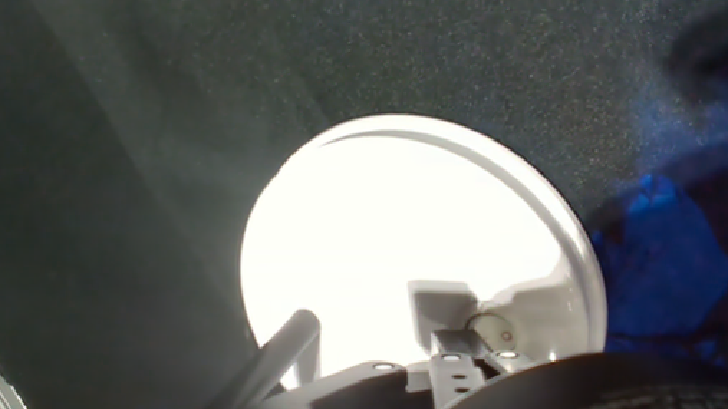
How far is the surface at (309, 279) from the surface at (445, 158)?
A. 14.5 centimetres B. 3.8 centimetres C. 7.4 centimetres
C
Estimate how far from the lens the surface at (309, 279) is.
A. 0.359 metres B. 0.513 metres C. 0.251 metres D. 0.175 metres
C
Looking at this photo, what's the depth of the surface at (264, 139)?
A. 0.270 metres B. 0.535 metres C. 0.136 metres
A
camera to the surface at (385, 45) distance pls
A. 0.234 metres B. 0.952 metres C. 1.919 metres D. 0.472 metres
A
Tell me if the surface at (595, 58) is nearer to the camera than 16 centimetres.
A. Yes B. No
B
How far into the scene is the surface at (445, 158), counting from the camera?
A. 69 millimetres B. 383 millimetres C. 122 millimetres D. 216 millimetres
D
